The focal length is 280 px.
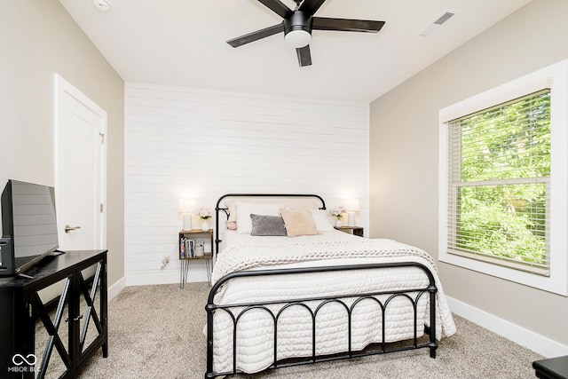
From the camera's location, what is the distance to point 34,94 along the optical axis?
1.87 m

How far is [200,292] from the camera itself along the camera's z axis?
3.42 m

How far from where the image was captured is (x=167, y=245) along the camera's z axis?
379 cm

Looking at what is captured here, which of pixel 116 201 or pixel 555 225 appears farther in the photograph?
pixel 116 201

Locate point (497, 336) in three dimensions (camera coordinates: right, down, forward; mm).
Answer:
(1803, 1244, 2338)

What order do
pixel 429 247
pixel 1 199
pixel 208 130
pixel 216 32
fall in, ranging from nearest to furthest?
1. pixel 1 199
2. pixel 216 32
3. pixel 429 247
4. pixel 208 130

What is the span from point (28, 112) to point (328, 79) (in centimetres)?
302

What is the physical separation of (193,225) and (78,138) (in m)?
1.74

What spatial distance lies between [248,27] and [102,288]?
2431 millimetres

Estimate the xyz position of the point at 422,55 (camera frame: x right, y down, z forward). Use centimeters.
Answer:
(149, -144, 298)

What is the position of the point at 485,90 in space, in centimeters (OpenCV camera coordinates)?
(186, -91, 254)

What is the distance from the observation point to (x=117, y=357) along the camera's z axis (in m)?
2.01

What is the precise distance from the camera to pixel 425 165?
326cm

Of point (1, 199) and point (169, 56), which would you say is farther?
point (169, 56)

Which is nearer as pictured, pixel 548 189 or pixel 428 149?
pixel 548 189

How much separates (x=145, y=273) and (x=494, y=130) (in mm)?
4287

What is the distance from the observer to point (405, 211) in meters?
3.62

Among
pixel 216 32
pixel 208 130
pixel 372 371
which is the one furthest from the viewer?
pixel 208 130

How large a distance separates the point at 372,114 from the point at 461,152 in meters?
1.84

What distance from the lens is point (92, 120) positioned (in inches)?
109

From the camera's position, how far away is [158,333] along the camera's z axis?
2.37m

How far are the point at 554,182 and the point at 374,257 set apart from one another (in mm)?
1414

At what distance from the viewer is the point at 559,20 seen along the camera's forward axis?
6.59ft
